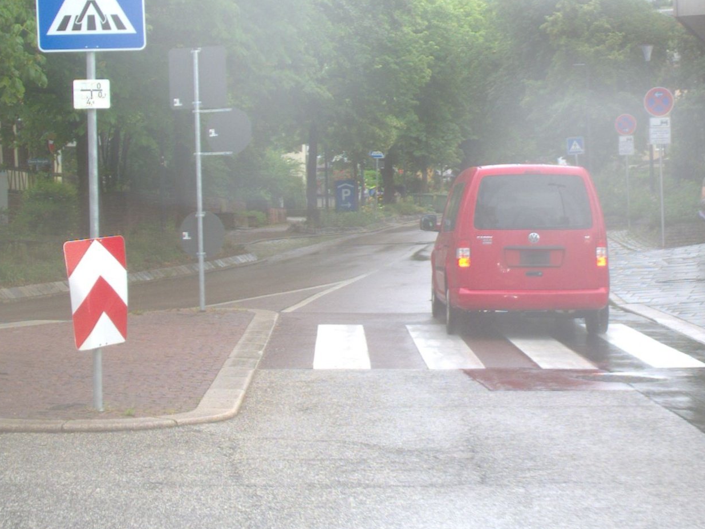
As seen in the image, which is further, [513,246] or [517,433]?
[513,246]

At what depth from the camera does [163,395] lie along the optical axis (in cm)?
1367

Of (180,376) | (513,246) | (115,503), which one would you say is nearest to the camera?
(115,503)

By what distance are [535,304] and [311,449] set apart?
813cm

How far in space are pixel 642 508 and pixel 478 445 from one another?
2.66 meters

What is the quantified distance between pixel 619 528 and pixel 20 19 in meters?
7.89

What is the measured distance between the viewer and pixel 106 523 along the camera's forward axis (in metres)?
9.41

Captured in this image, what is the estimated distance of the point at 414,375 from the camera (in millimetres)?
16655

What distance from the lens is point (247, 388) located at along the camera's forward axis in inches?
599

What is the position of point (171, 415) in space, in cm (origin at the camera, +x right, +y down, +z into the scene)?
(-124, 103, 1345)

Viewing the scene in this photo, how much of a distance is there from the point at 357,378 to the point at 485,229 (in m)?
4.09

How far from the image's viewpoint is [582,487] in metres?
10.5

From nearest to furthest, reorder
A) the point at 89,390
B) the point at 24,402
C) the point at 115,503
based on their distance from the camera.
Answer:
the point at 115,503 → the point at 24,402 → the point at 89,390

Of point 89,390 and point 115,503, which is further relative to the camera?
point 89,390

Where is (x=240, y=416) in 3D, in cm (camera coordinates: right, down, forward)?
(-78, 104, 1353)

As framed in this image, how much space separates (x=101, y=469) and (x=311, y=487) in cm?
142

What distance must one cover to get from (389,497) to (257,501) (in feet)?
2.28

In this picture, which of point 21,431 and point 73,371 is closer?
point 21,431

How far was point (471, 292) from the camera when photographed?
66.7 ft

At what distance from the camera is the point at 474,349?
19.1 metres

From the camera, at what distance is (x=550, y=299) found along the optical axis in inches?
782

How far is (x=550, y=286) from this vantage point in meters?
19.9

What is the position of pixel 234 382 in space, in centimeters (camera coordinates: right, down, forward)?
(-95, 93, 1571)
